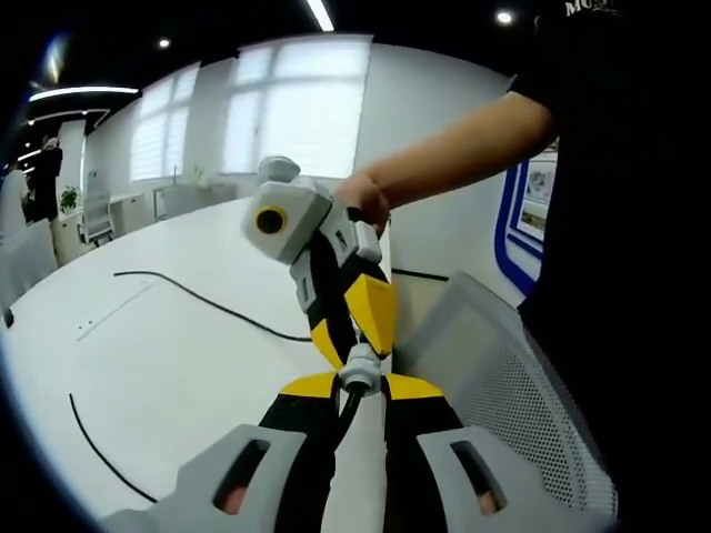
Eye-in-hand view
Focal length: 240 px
How far away from the viewer does the surface at (502, 282) sit?
a: 1.34 metres
b: 1.97 metres
b
Using depth, how far is the surface at (502, 282) from the surface at (479, 153)?
a: 2.15 metres
b: 1.04 metres
a
What's the camera's distance to the surface at (426, 227)?
a: 1.14 metres
b: 2.40 metres
b
What is the direct line distance between the surface at (398, 261) and the surface at (426, 227)?
a: 1.04 metres
b: 0.24 metres
c: 0.50 metres
c
How far back from the lens is the surface at (288, 144)?
a: 8.71 metres
b: 5.56 metres
c: 3.56 metres
d: 2.27 metres
d
Compare the depth of the surface at (479, 153) and the surface at (190, 169). Which is farther?
a: the surface at (190, 169)
b: the surface at (479, 153)
a
Of the two, the surface at (398, 261) and the surface at (516, 413), which is closest to the camera?
a: the surface at (516, 413)
b: the surface at (398, 261)
a
